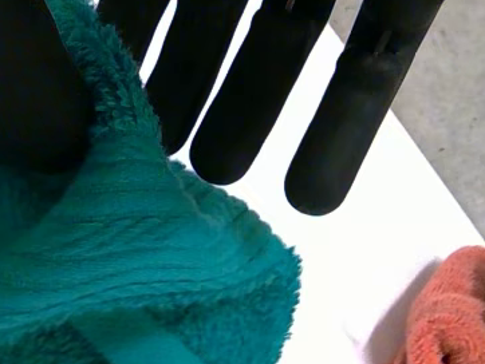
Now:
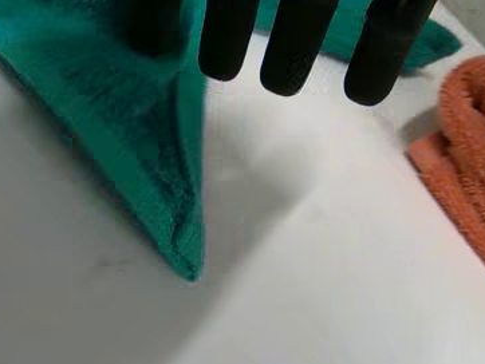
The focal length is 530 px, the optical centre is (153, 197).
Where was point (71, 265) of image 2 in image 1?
out of view
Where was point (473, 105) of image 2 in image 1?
[443, 360]
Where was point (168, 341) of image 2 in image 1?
out of view
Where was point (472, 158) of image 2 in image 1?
out of view
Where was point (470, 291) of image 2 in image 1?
out of view
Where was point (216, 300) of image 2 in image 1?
out of view
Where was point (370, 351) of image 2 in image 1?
out of view
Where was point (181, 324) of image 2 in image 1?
out of view
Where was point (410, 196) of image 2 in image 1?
out of view
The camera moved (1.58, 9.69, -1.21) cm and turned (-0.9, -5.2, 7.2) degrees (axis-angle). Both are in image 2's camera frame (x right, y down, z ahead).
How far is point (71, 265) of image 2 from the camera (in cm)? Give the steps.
In image 1: out of view, so can't triangulate
Estimated depth ~ 13.2 cm
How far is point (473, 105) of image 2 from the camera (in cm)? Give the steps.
In image 1: (443, 360)
Lens distortion: small
Corrected for the turn = (443, 360) rotated by (0.9, 5.2, -7.2) degrees = (527, 317)
Disparity in y = 317 - 105 = 212 px
Pixels from centre = 317 - 197 = 120 px
Depth = (focal length * move down - pixels from centre * move ahead) / disparity = (530 * 9.69 - 120 * (-1.21)) / 212 = (5135.7 - (-145.2)) / 212 = 5280.9 / 212 = 24.9 cm
